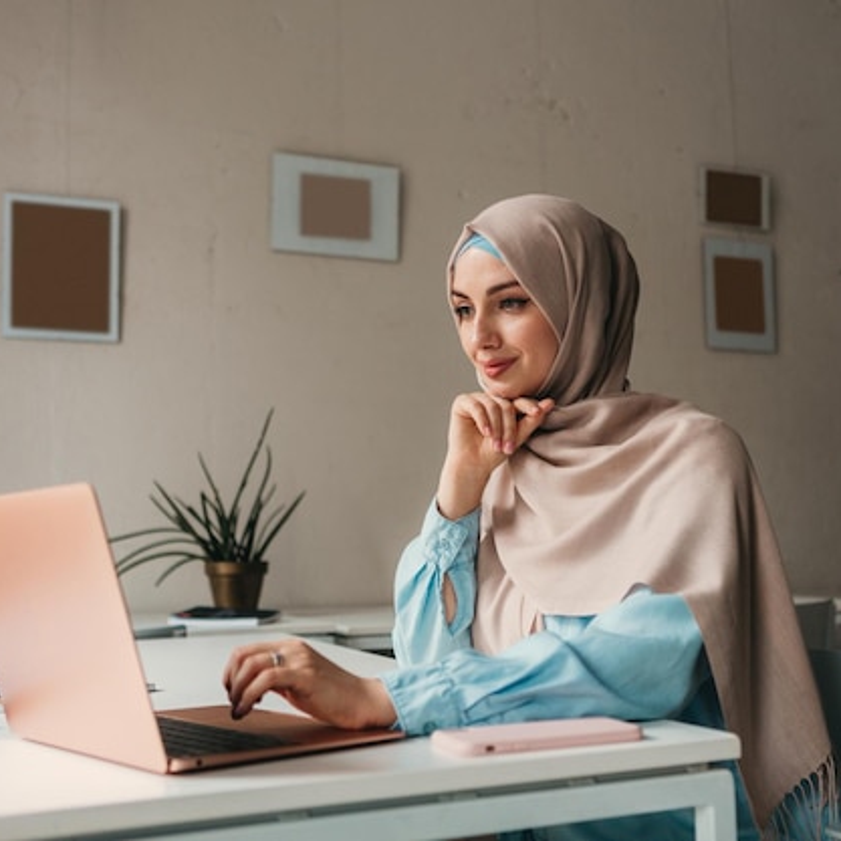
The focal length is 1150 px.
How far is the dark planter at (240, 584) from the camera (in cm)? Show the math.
Edge pixels: (204, 570), (268, 570)
Actual size ≈ 15.6 cm
Size in pixels = 268 − 204 = 64 px
Depth = focal length × actual size / size in pixels = 1150 × 15.6 / 64 = 280.3 cm
